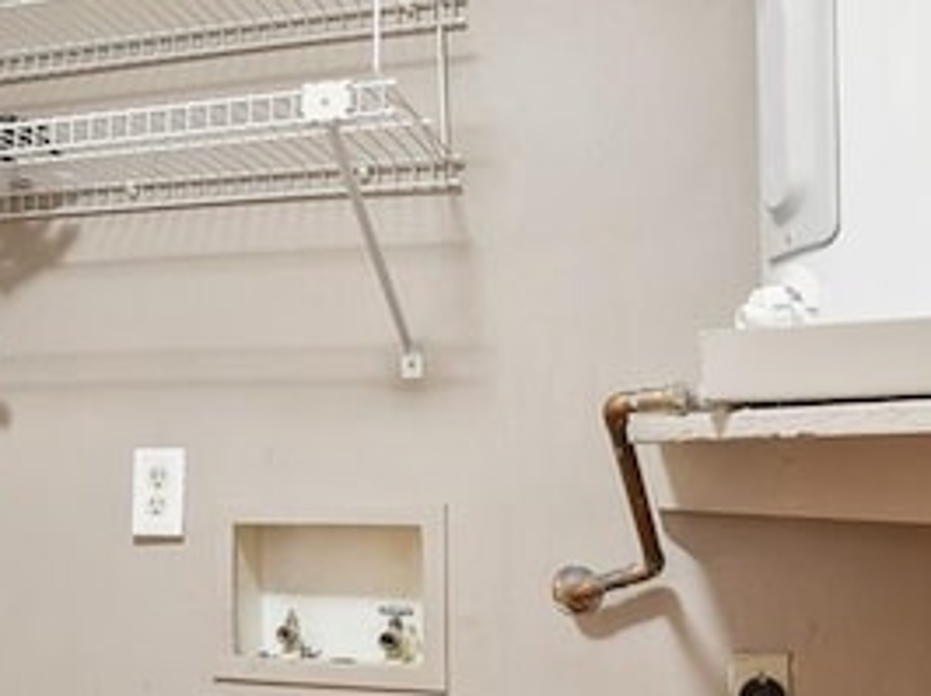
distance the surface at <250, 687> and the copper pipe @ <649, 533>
~0.50 meters
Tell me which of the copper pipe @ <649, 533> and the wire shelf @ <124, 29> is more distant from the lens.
the wire shelf
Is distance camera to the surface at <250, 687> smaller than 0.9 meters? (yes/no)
no
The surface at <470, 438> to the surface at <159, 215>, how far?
~0.47 meters
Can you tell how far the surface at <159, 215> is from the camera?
~1.58 meters
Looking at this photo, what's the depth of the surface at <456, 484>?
~1.47 meters
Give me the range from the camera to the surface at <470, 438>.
~1.47 meters
